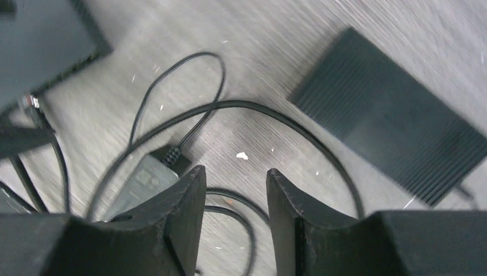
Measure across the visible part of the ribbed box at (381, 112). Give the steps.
Actual span ≈ 13.9 cm
Opposite edges: (318, 62), (463, 178)
Apparent span = √((463 − 318)² + (178 − 62)²) = 186 px
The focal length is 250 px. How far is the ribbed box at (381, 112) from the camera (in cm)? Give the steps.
Distance = focal length × actual span / apparent span = 250 × 13.9 / 186 = 18.7 cm
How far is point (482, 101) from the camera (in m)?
0.196
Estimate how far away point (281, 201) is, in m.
0.099
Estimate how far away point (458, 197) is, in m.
0.214
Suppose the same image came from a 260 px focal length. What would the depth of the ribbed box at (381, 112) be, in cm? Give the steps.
Distance = focal length × actual span / apparent span = 260 × 13.9 / 186 = 19.4 cm
